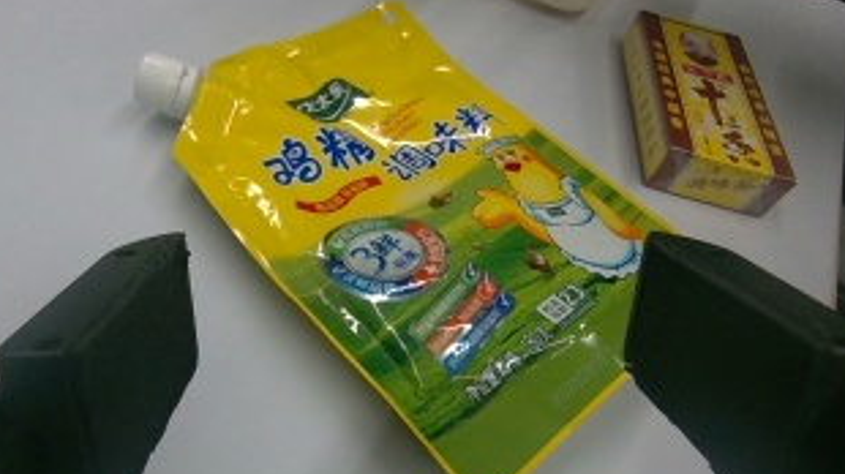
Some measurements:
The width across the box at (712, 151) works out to 63 millimeters.
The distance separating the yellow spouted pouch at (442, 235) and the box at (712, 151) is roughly 143 millimeters.
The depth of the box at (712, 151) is 256 millimeters.
